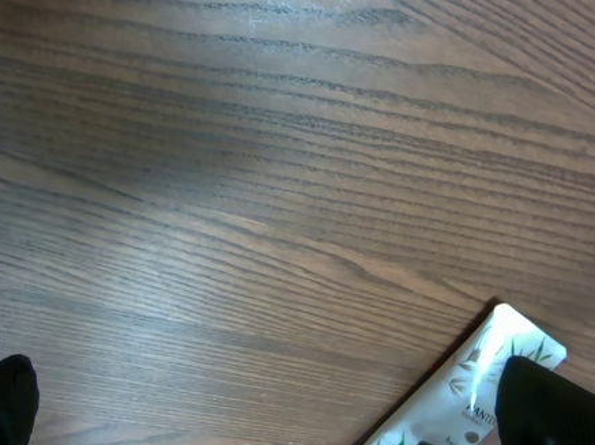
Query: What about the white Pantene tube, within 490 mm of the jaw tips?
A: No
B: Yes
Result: B
